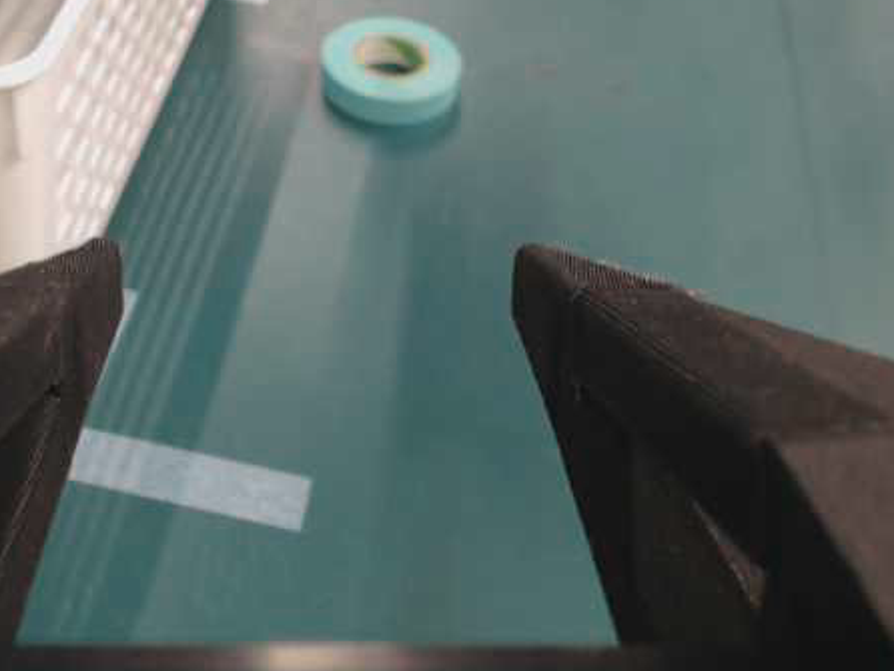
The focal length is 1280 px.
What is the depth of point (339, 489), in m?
0.354
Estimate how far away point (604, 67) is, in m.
0.507
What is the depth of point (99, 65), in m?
0.349
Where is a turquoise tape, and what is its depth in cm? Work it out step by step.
Location: (391, 73)
Edge pixels: (323, 72), (460, 72)
Size in pixels = 460 - 323 = 137 px
Actual size ~ 5.1 cm
Depth = focal length * actual size / size in pixels = 1280 * 5.1 / 137 = 47.6 cm
